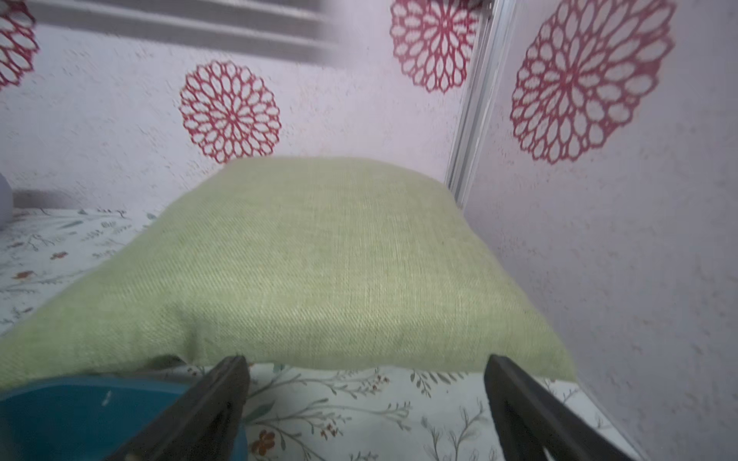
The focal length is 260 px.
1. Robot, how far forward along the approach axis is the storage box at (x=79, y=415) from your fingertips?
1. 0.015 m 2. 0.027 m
2. 0.027 m
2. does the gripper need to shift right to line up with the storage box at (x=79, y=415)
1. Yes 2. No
2. No
